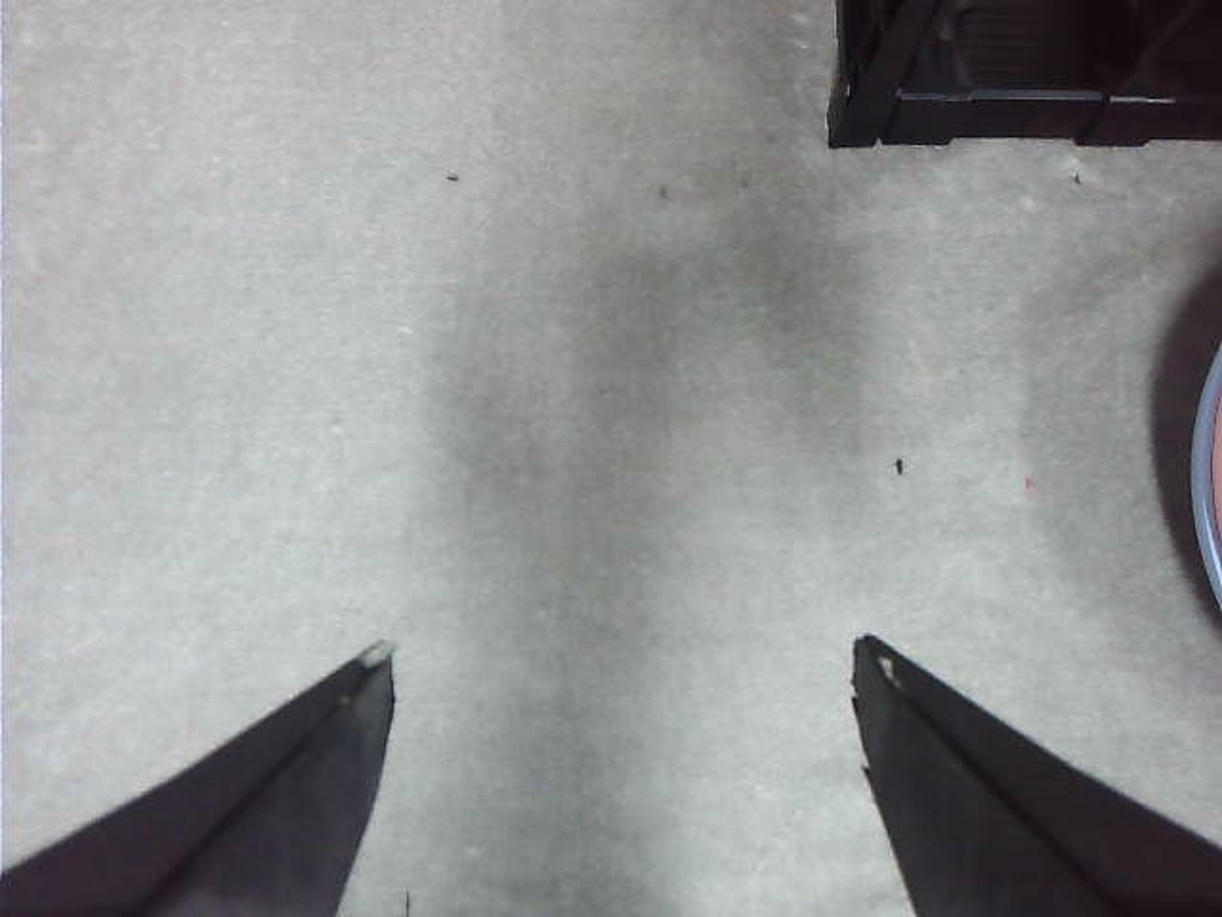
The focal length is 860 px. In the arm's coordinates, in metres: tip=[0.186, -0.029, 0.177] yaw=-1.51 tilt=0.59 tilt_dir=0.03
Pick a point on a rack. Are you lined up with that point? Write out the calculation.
Rack: pixel (1012, 73)
Spot straight below the gripper: (619, 663)
Error right in the image ≈ 0.140 m
Error up in the image ≈ 0.204 m
Image right, in the arm's axes = (cos(yaw), sin(yaw)) = (cos(-1.51), sin(-1.51)) = (0.061, -0.998)
Image up, in the arm's axes = (-sin(yaw), cos(yaw)) = (0.998, 0.061)
Move = error right × image right + error up × image up = 0.140 × (0.061, -0.998) + 0.204 × (0.998, 0.061) = (0.212, -0.127) m
New position = tip + move = (0.186, -0.029) + (0.212, -0.127) = (0.398, -0.156) m
Length of the move = √(0.212² + (-0.127)²) = 0.247 m
Lined up (within 0.02 m)? 0.247 ≥ 0.02, so no
